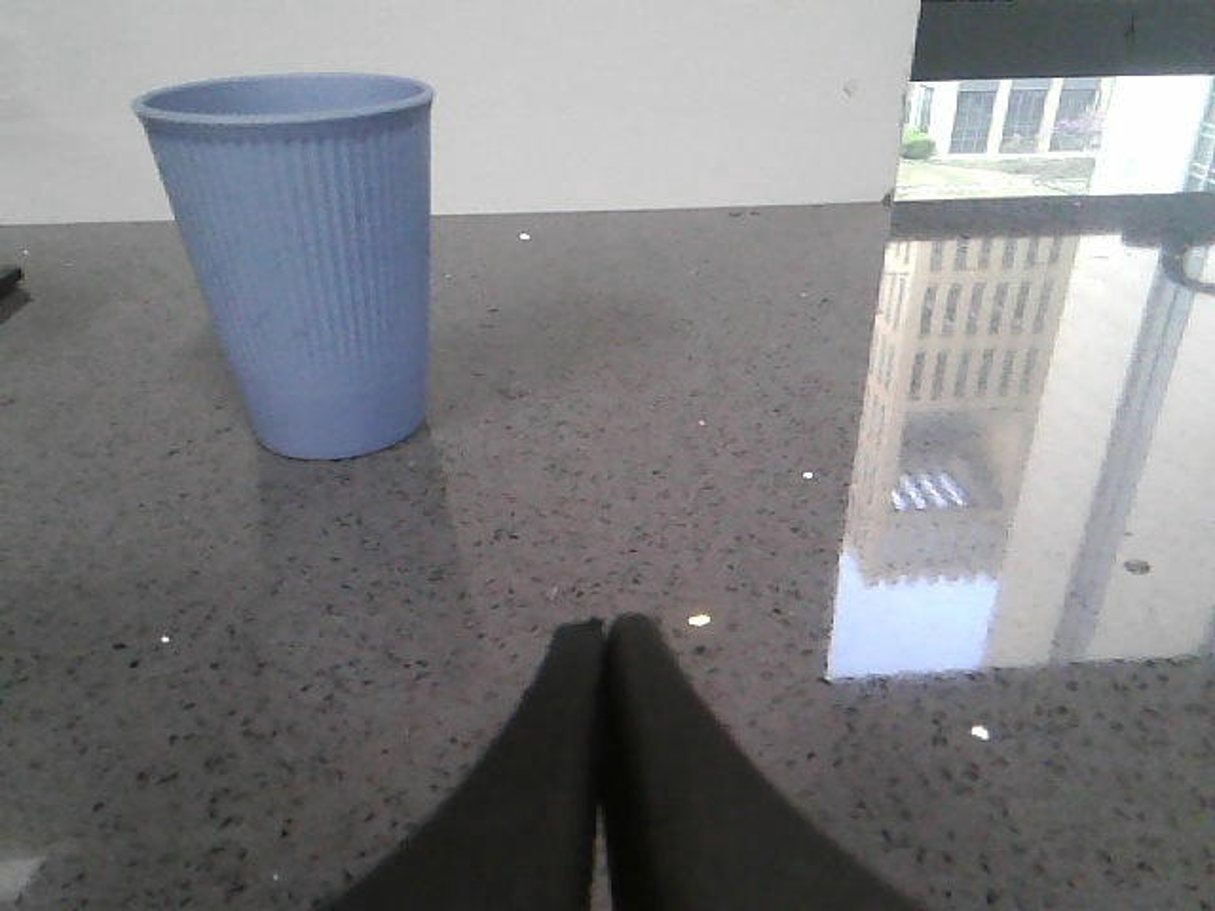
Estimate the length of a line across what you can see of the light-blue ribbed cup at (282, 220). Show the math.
Physical size ≈ 12.2 cm
Edge pixels: (282, 74), (282, 452)
Apparent size = 452 - 74 = 378 px
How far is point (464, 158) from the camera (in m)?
0.55
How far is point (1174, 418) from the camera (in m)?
0.32
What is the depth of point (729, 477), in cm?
28.9
